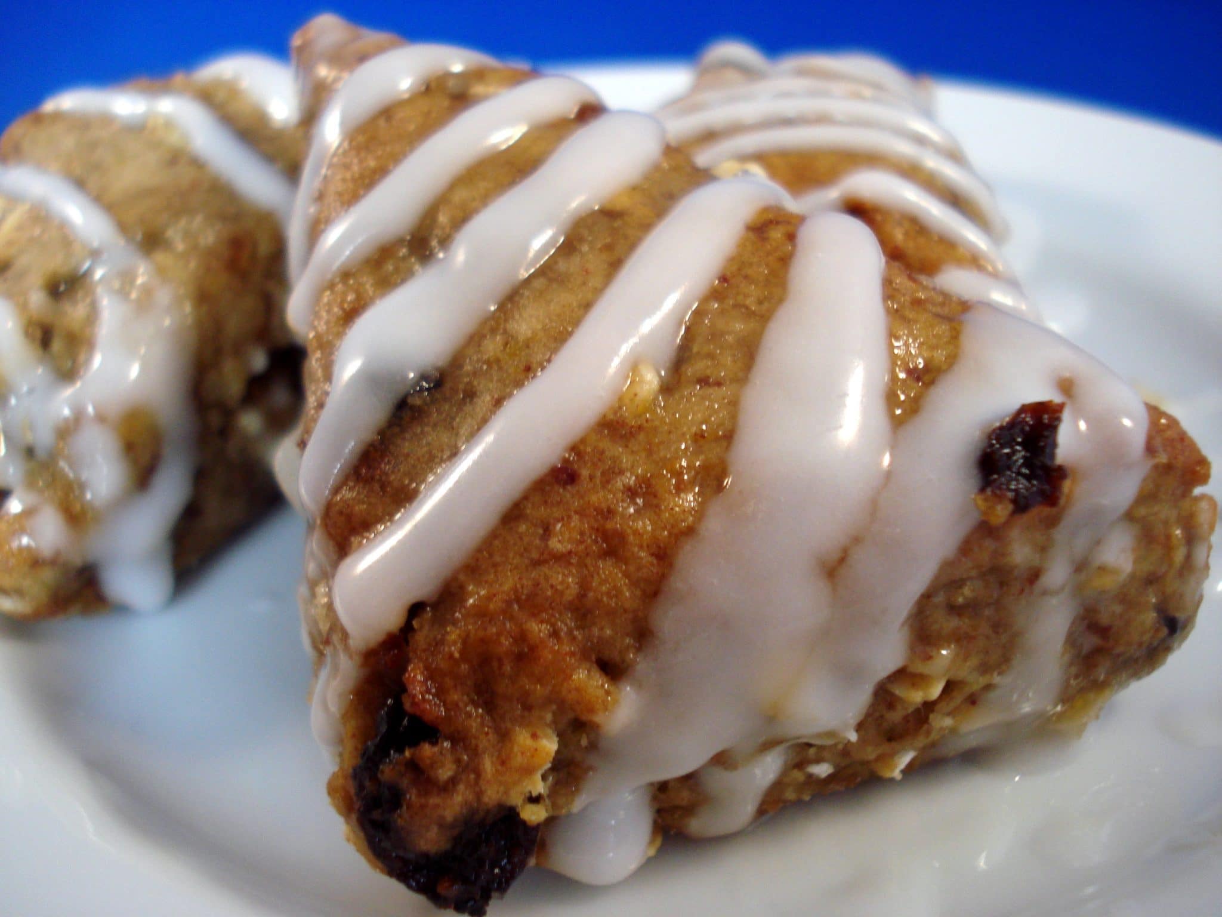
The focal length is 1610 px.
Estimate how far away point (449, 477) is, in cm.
15.1
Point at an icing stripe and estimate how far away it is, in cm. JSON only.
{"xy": [769, 522], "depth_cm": 14.7}
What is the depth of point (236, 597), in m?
0.209
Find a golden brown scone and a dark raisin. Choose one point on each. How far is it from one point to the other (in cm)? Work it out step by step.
Golden brown scone: at (842, 149), depth ~ 20.8 cm
Dark raisin: at (1024, 457), depth ~ 14.6 cm
Gap in the image plane ~ 4.1 cm
Depth gap = 20.8 - 14.6 = 6.2 cm
Distance = sqrt(gap in the image plane**2 + depth gap**2) = sqrt(4.1**2 + 6.2**2) = 7.4 cm
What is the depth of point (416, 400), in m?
0.158
